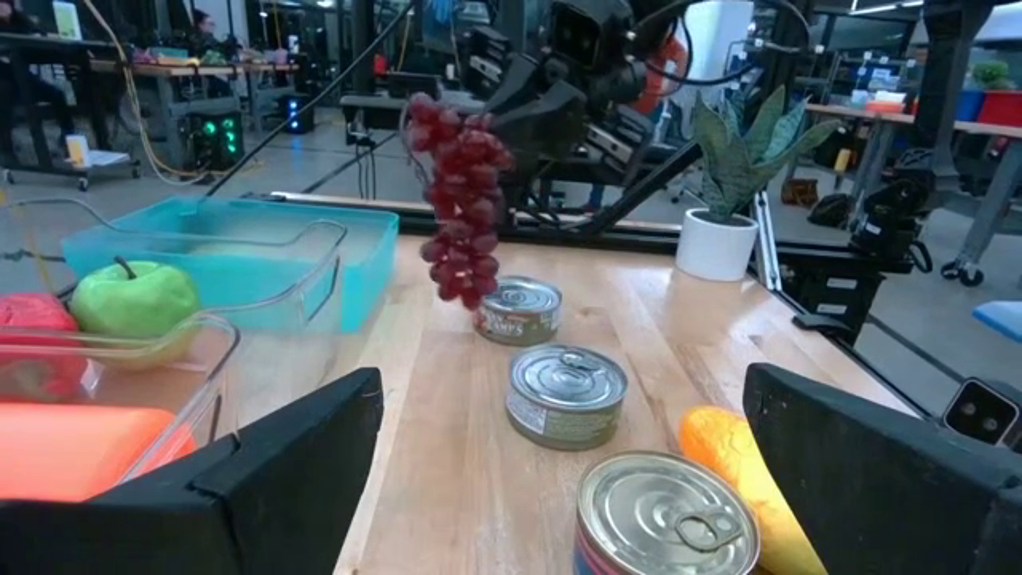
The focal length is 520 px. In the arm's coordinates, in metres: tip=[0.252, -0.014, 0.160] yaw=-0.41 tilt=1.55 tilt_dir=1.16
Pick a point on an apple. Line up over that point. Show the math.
Apple: pixel (136, 296)
Going straight down, the gripper lands: below the picture
Offset right in the picture ≈ -0.271 m
Offset up in the picture ≈ 0.240 m
Picture right, in the arm's axes = (cos(yaw), sin(yaw)) = (cos(-0.41), sin(-0.41)) = (0.917, -0.399)
Picture up, in the arm's axes = (-sin(yaw), cos(yaw)) = (0.399, 0.917)
Move = offset right × picture right + offset up × picture up = -0.271 × (0.917, -0.399) + 0.240 × (0.399, 0.917) = (-0.153, 0.328) m
Target = tip + move = (0.252, -0.014) + (-0.153, 0.328) = (0.099, 0.314) m
Length of the move = √((-0.153)² + 0.328²) = 0.362 m
Lined up to begin with (within 0.02 m)? 0.362 ≥ 0.02, so no
